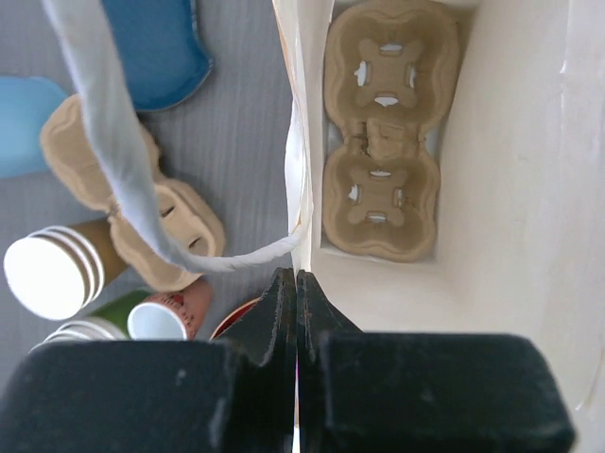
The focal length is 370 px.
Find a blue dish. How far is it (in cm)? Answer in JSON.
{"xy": [28, 98], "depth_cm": 38.0}
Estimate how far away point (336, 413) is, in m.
0.031
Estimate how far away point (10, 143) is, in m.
0.356
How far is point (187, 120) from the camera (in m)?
0.400
